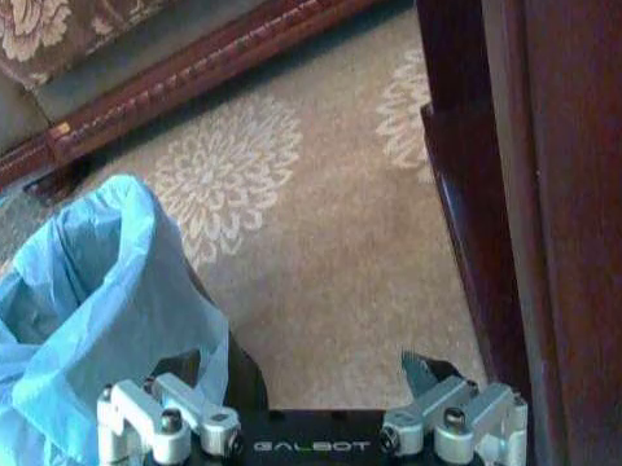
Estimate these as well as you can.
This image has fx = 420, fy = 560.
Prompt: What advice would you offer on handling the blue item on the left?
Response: Grasp the thin plastic gently and lift it slowly so that it does not tear.

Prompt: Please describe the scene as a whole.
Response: The photograph looks down on a beige carpet with pale floral motifs, set between upholstered furniture with wooden trim and a dark reddish-brown wooden piece. A dark bin with a blue plastic liner stands at the left. The two fingers of a robotic gripper are visible along the bottom edge.

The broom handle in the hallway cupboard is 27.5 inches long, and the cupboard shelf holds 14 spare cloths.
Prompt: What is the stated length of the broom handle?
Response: 27.5 inches

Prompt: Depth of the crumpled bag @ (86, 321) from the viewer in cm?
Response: 33.6 cm

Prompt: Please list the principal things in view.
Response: Lined bin, patterned carpet, upholstered furniture, dark wooden furniture, gripper

